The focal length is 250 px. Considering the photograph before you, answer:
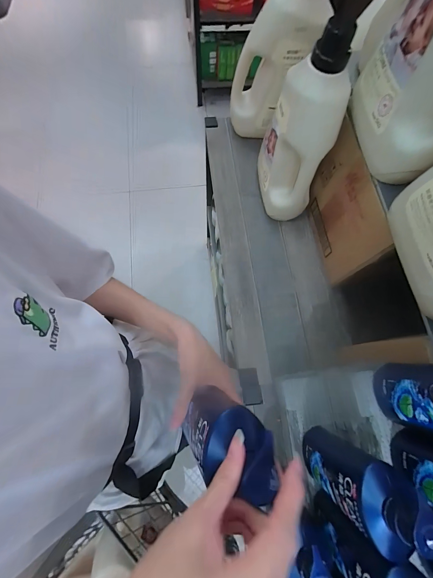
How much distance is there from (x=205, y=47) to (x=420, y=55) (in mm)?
1705

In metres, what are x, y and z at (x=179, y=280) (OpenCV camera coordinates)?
(-0.261, -0.060, 1.738)

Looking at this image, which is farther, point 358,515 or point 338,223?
point 338,223

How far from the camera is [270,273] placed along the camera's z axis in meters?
0.640

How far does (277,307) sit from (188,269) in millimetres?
1169

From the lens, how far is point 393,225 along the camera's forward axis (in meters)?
0.394

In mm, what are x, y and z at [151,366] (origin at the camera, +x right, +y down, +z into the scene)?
(-114, 135, 436)

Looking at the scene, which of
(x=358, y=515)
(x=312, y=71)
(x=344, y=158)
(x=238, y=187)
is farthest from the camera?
(x=238, y=187)

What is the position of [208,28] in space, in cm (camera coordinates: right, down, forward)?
(-4.2, -144.4, 138.3)

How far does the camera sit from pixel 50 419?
8.66 inches

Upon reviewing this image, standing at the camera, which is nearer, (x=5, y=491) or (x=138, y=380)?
(x=5, y=491)

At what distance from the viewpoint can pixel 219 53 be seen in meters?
1.557

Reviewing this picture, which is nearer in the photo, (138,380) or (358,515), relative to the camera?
(358,515)

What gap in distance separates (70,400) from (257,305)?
1.468 feet

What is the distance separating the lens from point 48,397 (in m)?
0.218

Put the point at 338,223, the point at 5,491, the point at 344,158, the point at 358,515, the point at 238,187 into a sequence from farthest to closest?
the point at 238,187 → the point at 338,223 → the point at 344,158 → the point at 358,515 → the point at 5,491

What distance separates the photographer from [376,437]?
14.20 inches

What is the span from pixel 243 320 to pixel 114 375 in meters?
0.359

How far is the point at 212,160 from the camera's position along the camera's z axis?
0.752 metres

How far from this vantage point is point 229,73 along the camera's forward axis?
168.5 cm

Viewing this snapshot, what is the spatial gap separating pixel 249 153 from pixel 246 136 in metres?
0.055

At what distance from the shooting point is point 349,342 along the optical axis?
57.5 cm
